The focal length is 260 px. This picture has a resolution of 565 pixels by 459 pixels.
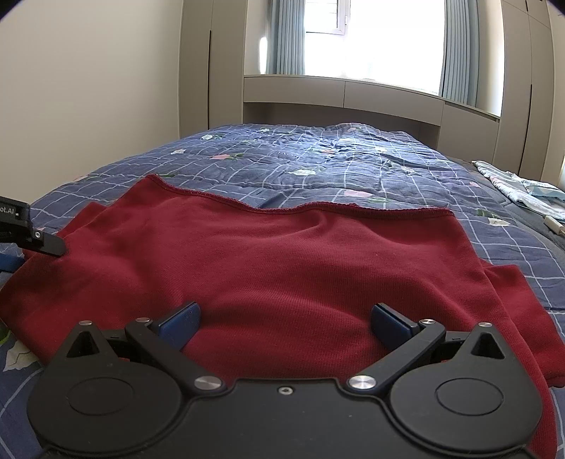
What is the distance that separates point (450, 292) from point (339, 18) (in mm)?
2529

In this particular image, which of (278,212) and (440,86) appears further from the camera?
(440,86)

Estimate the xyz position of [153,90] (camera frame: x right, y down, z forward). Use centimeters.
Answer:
(-92.1, -105.3, 143.7)

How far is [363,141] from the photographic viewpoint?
2.924 feet

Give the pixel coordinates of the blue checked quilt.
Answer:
(353, 170)

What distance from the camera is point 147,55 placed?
49.25 inches

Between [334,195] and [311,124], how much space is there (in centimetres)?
170.2

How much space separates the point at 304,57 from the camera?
1793 millimetres

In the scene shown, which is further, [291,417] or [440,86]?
[440,86]

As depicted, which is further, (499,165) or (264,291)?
(499,165)

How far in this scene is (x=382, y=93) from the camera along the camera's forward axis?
1449 millimetres

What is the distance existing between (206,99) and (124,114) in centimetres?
66.3

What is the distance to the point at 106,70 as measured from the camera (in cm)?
99.3

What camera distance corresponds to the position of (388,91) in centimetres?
142.8

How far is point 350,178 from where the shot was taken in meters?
0.434

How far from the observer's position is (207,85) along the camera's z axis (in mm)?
1652

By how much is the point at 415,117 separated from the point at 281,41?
4.123 ft

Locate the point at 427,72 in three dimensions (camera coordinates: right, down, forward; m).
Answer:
(1.195, -1.432, 1.654)

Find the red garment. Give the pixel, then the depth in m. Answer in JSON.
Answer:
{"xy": [283, 265], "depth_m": 0.188}
